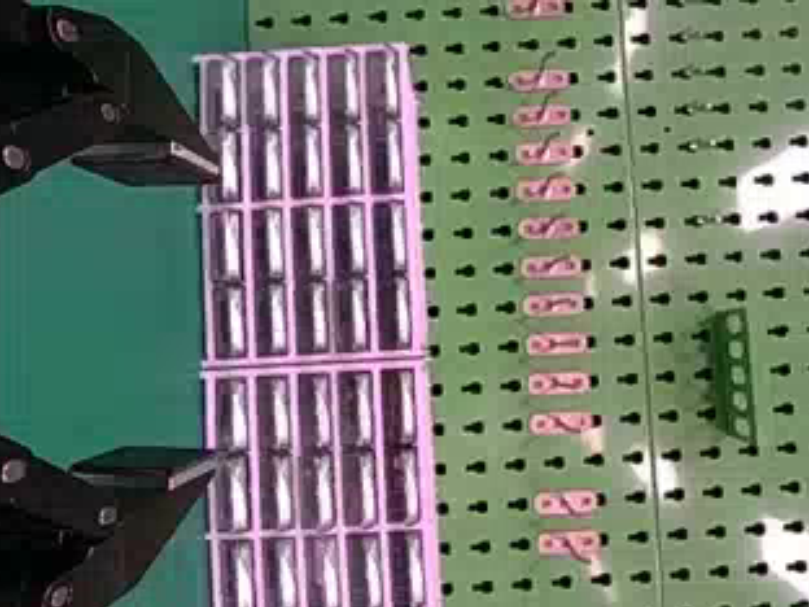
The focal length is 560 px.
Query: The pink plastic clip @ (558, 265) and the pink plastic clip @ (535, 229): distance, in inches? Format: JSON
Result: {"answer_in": 2}
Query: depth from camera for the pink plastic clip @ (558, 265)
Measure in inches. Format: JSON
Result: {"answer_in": 28}
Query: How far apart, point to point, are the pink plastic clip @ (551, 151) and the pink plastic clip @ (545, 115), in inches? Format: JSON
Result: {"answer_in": 2}
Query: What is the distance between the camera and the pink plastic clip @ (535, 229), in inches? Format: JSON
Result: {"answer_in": 28}
